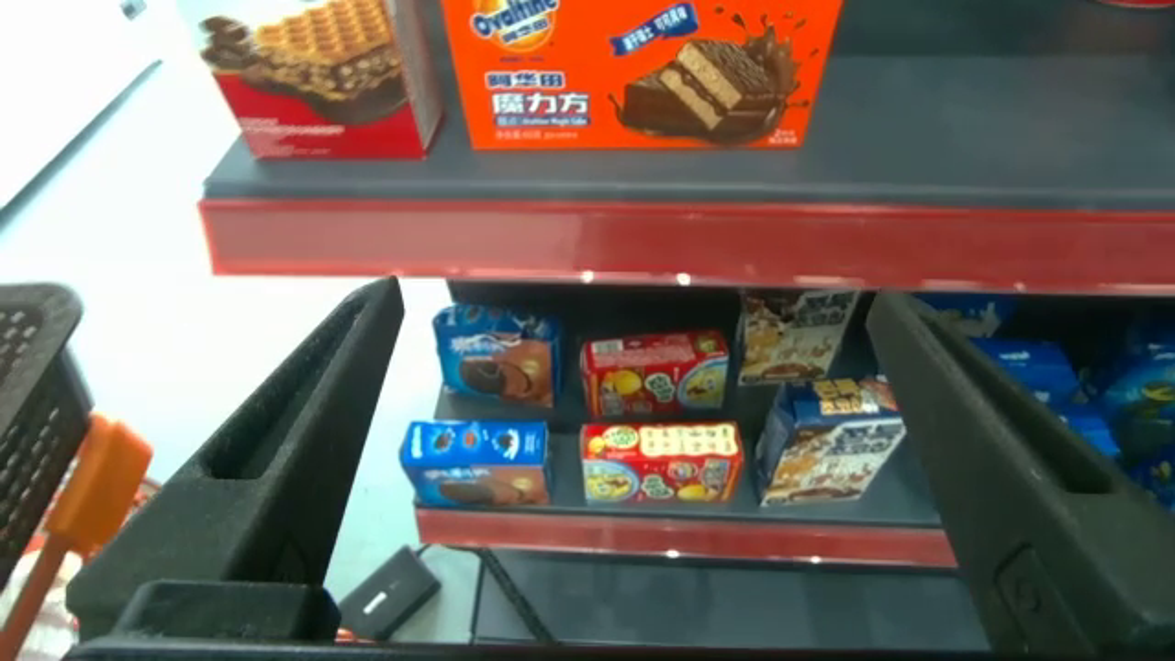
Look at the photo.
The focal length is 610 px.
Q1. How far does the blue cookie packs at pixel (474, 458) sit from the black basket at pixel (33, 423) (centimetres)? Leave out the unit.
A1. 30.9

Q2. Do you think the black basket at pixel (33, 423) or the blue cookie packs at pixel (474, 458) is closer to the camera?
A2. black basket

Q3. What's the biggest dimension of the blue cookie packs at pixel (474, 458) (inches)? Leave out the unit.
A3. 5.2

